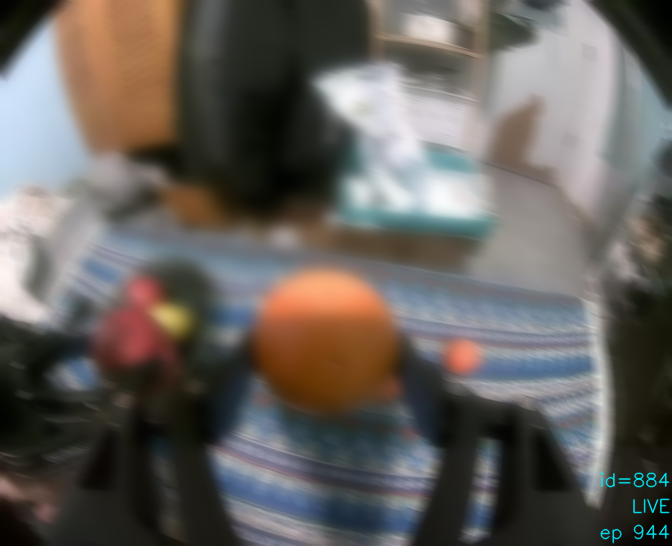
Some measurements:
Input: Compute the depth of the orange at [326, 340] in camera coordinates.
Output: I'd say 3.5 inches.
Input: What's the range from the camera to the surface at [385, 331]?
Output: Maybe 3.8 inches.
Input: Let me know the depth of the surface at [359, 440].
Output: Somewhere near 9.9 inches.
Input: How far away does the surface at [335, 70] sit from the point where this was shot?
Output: About 18.3 inches from the camera.
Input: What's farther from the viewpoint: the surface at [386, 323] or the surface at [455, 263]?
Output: The surface at [455, 263] is farther.
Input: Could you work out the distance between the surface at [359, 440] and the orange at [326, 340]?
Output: Looks like 9.4 inches.
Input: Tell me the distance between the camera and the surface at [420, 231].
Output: Depth: 20.5 inches.
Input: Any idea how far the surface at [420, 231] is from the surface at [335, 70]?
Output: approx 16.6 inches
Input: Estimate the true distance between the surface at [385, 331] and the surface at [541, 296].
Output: About 15.8 inches apart.
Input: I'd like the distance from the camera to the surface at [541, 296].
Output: It's about 12.5 inches away.
